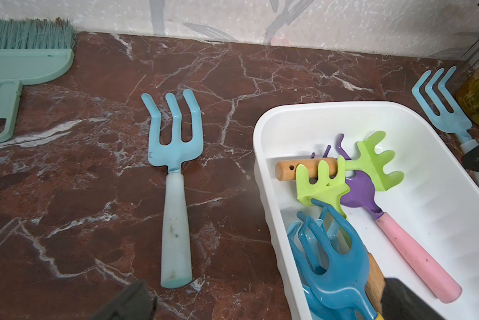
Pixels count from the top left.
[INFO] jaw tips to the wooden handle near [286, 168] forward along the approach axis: 17.5 cm
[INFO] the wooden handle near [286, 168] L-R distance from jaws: right: 2.4 cm
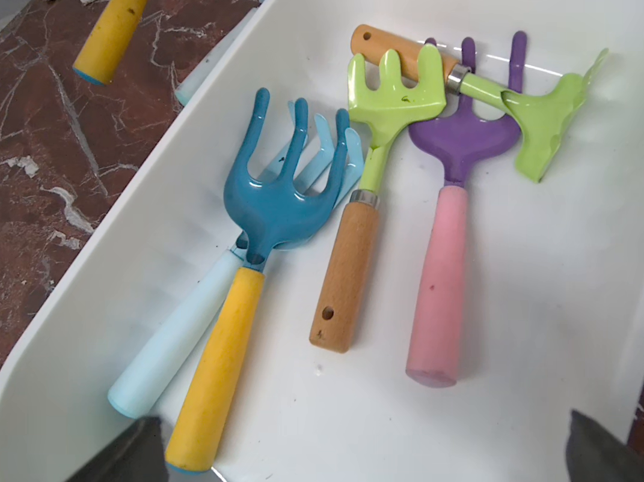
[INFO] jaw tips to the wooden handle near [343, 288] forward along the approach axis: 11.8 cm
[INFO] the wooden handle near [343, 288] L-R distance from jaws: left: 1.1 cm
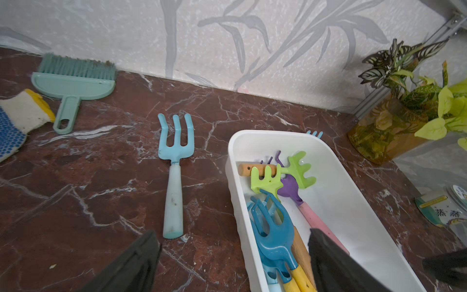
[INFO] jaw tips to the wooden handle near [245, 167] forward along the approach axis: 19.0 cm
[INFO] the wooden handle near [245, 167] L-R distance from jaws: right: 2.4 cm
